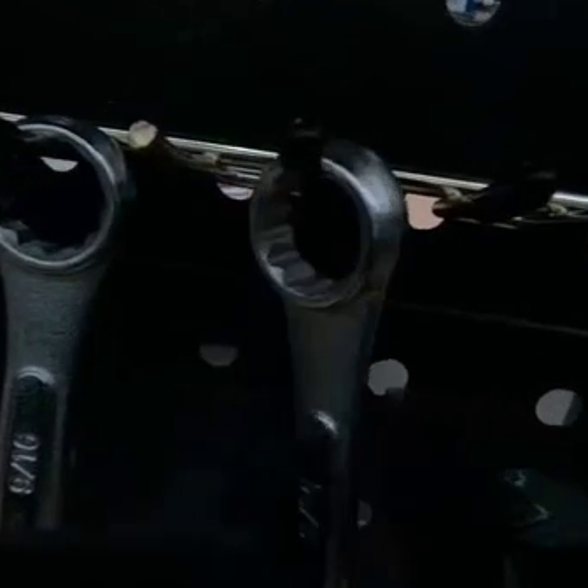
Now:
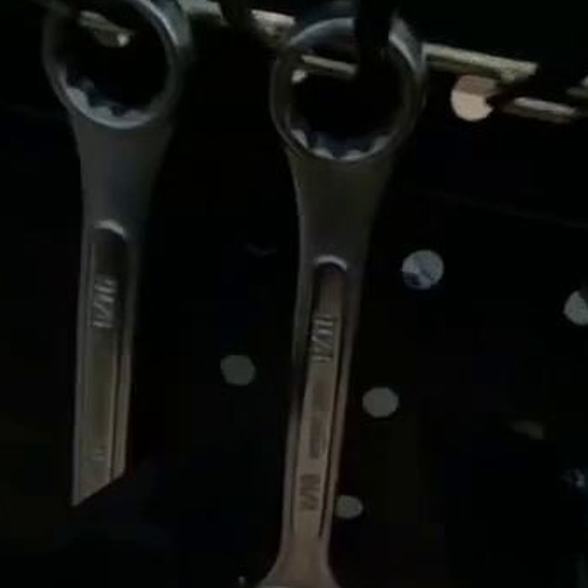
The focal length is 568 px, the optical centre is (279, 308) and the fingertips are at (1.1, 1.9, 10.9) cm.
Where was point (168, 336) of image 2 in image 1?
[112, 459]
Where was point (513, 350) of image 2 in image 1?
[489, 454]
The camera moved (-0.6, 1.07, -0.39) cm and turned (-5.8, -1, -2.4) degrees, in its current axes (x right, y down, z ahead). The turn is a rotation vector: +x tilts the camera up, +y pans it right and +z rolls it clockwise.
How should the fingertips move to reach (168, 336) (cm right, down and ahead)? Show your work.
Same point in image 1: (112, 459)
Lens distortion: small
Corrected for the turn = (112, 459) rotated by (5.8, 1, 2.4) degrees = (121, 392)
Shift in y = 392 - 336 = 56 px
Pixels from centre = 392 - 308 = 84 px
Depth = (focal length * move down - pixels from centre * move ahead) / shift = (568 * 1.07 - 84 * (-0.39)) / 56 = (607.76 - (-32.76)) / 56 = 640.52 / 56 = 11.4 cm
Right of the camera = (x - centre x) * depth / focal length = (168 - 279) * 11.4 / 568 = -2.2 cm
Down from the camera = (y - centre y) * depth / focal length = (336 - 308) * 11.4 / 568 = 0.6 cm
Offset = (right, down, depth) - fingertips = (-2.2, 0.6, 11.4) - (1.1, 1.9, 10.9) = (-3.3, -1.3, 0.5) cm
Is that point where the fingertips would close? maybe
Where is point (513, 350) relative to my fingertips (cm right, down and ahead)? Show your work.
Same point in image 1: (489, 454)
Lens distortion: small
Corrected for the turn = (489, 454) rotated by (5.8, 1, 2.4) degrees = (491, 403)
Shift in y = 403 - 350 = 53 px
Pixels from centre = 403 - 308 = 95 px
Depth = (focal length * move down - pixels from centre * move ahead) / shift = (568 * 1.07 - 95 * (-0.39)) / 53 = (607.76 - (-37.05)) / 53 = 644.81 / 53 = 12.2 cm
Right of the camera = (x - centre x) * depth / focal length = (513 - 279) * 12.2 / 568 = 5.0 cm
Down from the camera = (y - centre y) * depth / focal length = (350 - 308) * 12.2 / 568 = 0.9 cm
Offset = (right, down, depth) - fingertips = (5.0, 0.9, 12.2) - (1.1, 1.9, 10.9) = (3.9, -1.0, 1.3) cm
Is that point where the fingertips would close? no
